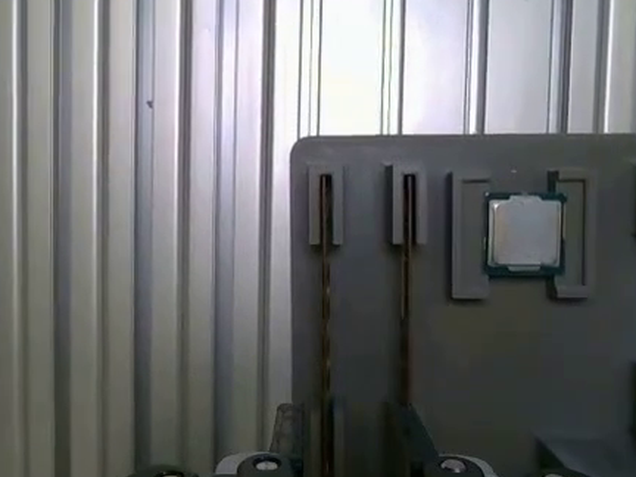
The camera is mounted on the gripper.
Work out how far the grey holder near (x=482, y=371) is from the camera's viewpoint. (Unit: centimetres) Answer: roughly 27.4 centimetres
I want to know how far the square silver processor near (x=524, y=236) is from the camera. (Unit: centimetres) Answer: roughly 25.9 centimetres
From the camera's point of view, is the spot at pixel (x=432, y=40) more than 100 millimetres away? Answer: yes
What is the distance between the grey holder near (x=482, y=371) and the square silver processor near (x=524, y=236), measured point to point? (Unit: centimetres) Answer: roughly 6.7 centimetres
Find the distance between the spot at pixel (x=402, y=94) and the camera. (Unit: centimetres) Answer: roughly 27.4 centimetres
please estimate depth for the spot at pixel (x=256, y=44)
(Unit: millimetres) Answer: roughly 273 millimetres
